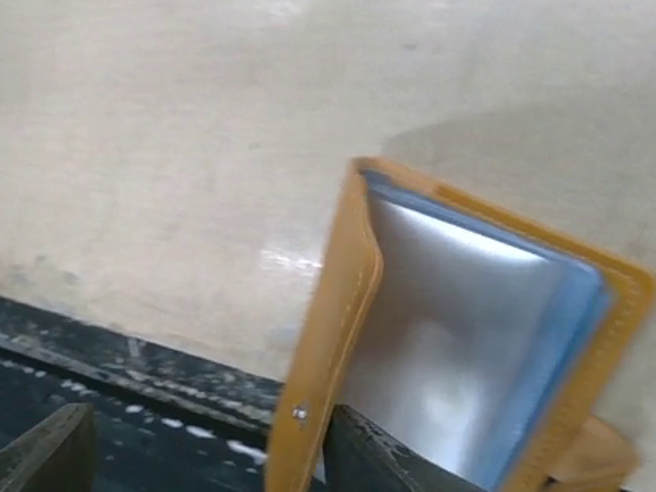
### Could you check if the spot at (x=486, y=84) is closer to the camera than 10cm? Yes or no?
No.

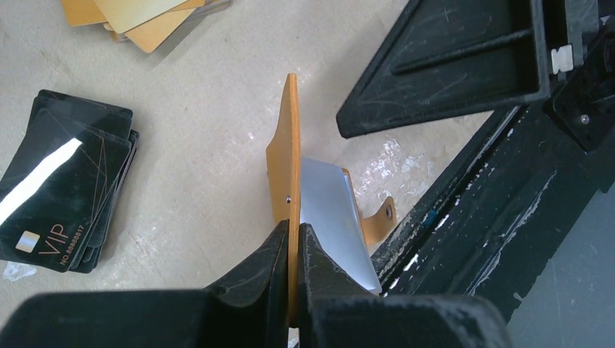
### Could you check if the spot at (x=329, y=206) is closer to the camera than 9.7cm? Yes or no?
No.

